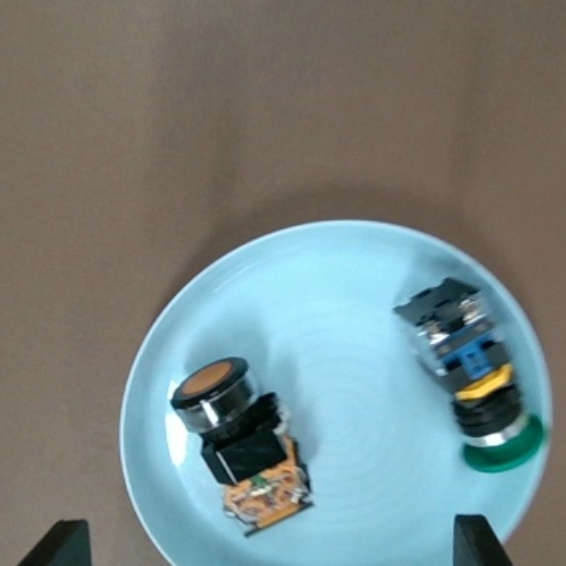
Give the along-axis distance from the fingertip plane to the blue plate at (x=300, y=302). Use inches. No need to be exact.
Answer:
4 inches
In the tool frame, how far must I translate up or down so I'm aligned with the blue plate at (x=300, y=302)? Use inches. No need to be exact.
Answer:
2 inches up
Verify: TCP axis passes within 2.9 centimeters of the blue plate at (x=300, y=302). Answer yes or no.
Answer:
no
